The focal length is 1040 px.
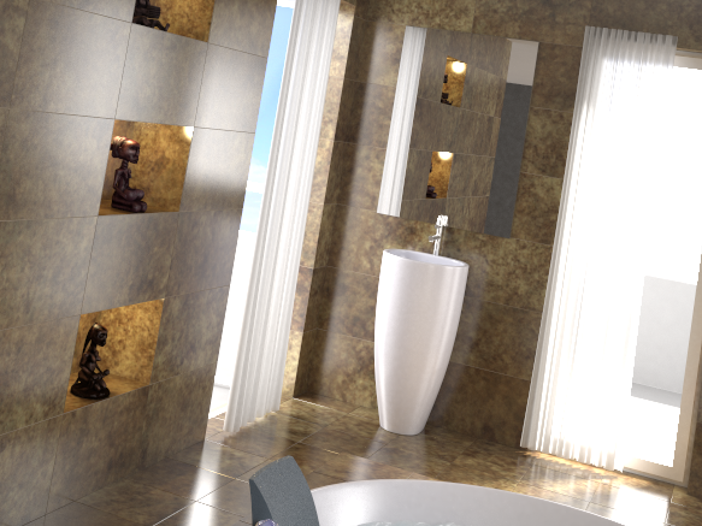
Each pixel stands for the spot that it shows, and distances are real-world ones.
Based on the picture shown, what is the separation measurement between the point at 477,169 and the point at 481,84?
0.46m

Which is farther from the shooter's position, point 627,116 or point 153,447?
point 627,116

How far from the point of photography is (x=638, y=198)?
5420 mm

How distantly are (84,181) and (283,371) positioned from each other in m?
2.16

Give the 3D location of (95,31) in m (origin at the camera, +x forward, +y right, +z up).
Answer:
(3.54, -0.89, 0.80)

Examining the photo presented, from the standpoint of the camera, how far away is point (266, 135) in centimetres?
588

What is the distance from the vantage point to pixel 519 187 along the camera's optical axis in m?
5.66

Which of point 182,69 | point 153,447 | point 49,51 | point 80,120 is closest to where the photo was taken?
point 49,51

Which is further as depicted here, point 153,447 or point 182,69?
point 153,447

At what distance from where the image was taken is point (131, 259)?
4112mm

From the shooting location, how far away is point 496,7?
562cm

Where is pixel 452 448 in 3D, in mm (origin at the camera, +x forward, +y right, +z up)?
(5587, 512, -911)

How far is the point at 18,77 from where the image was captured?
127 inches

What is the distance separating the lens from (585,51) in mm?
5443

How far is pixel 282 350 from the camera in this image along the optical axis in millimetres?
5577

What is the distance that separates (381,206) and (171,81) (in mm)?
2098

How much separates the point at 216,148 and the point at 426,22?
1807 millimetres

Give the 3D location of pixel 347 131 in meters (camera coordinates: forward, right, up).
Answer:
(5.97, -0.02, 0.75)

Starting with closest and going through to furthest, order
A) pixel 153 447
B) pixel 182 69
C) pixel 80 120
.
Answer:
pixel 80 120
pixel 182 69
pixel 153 447

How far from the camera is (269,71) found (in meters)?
5.84

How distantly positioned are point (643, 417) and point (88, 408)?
13.6ft

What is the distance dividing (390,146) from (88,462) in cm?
253

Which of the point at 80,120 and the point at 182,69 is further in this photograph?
the point at 182,69
